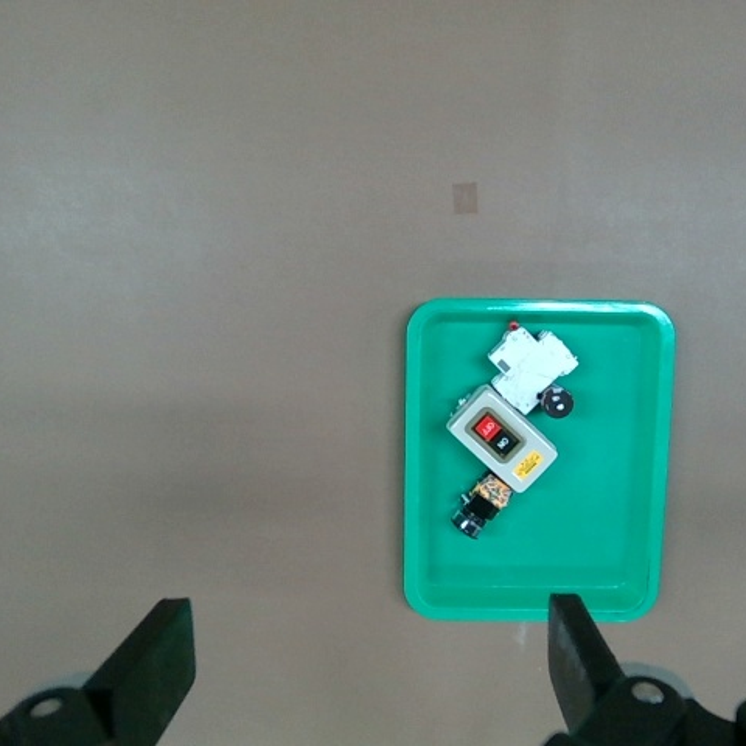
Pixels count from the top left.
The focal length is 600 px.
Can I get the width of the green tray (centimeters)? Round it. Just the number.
26

